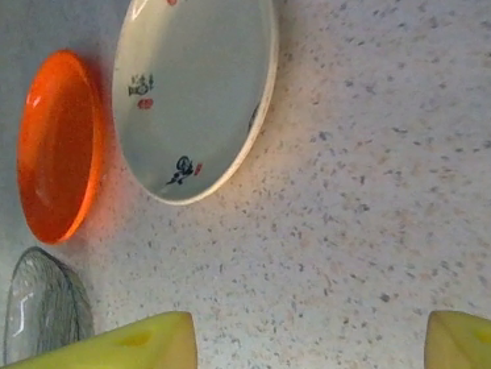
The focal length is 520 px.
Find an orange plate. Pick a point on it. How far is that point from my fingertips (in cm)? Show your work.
Where the fingertips would meet: pixel (309, 339), depth ≈ 9.3 cm
Orange plate: pixel (61, 128), depth ≈ 42.0 cm
Forward = object depth − fingertip depth = 42.0 − 9.3 = 32.7 cm
Right of the fingertips ≈ -19.8 cm
Down from the fingertips ≈ -5.0 cm
Total distance = √(forward² + right² + down²) = √(32.7² + (-19.8)² + (-5.0)²) = 38.6 cm
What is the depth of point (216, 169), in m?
0.266
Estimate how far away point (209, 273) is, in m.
0.281
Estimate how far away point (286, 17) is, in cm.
25.4
